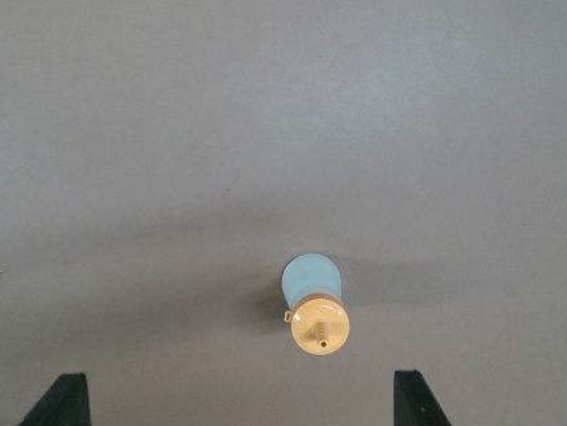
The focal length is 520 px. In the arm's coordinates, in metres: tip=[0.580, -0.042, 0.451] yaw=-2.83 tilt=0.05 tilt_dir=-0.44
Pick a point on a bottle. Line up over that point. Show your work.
Bottle: at (316, 306)
Going straight down, the gripper lands at: (279, 209)
Error right in the picture ≈ 0.036 m
Error up in the picture ≈ -0.070 m
Picture right, in the arm's axes = (cos(yaw), sin(yaw)) = (cos(-2.83), sin(-2.83)) = (-0.952, -0.307)
Picture up, in the arm's axes = (-sin(yaw), cos(yaw)) = (0.307, -0.952)
Move = error right × picture right + error up × picture up = 0.036 × (-0.952, -0.307) + (-0.070) × (0.307, -0.952) = (-0.056, 0.056) m
New position = tip + move = (0.580, -0.042) + (-0.056, 0.056) = (0.524, 0.014) m
Length of the move = √((-0.056)² + 0.056²) = 0.079 m
Lined up before moving (within 0.02 m)? 0.079 ≥ 0.02, so no
